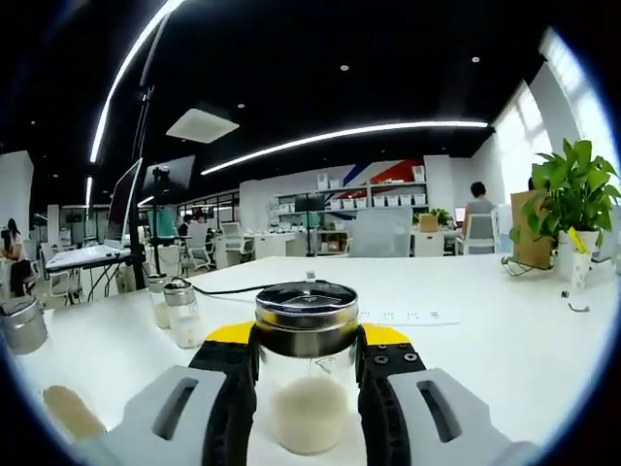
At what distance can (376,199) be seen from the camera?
183.22 inches

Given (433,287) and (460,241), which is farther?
(460,241)

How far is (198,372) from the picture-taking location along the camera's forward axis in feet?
0.170

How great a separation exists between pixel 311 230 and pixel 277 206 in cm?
119.8

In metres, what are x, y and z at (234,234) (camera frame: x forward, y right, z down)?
(3.717, -1.412, 0.047)

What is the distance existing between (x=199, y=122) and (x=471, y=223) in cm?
379.7

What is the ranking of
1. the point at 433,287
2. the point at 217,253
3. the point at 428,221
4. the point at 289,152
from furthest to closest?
1. the point at 289,152
2. the point at 217,253
3. the point at 428,221
4. the point at 433,287

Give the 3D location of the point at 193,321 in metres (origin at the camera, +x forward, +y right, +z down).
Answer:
(0.228, -0.157, 0.122)

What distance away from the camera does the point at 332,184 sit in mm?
5221

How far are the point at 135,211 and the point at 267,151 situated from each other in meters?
3.844

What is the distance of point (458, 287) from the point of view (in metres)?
0.380

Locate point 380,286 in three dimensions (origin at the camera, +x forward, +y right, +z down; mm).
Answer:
(484, 183, 139)

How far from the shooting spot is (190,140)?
3141 mm

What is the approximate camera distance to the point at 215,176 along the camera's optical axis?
4.936m

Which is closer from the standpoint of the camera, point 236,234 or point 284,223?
point 236,234

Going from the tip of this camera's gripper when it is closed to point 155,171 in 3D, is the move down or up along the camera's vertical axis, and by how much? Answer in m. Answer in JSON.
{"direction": "up", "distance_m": 0.589}

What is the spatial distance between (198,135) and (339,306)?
3664mm

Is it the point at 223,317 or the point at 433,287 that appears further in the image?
the point at 433,287

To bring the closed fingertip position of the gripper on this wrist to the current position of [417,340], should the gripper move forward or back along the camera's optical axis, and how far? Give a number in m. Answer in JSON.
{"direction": "forward", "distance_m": 0.094}

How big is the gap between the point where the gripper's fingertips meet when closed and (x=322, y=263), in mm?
733

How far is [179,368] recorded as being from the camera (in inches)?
2.02

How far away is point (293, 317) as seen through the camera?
0.288 feet

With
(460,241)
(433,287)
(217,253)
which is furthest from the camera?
(217,253)

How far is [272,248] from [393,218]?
241.5 cm

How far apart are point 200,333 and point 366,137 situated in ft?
15.028

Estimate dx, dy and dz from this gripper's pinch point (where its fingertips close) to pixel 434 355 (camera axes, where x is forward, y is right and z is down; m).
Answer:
(0.050, 0.140, 0.094)

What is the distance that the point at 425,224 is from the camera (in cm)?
248.4
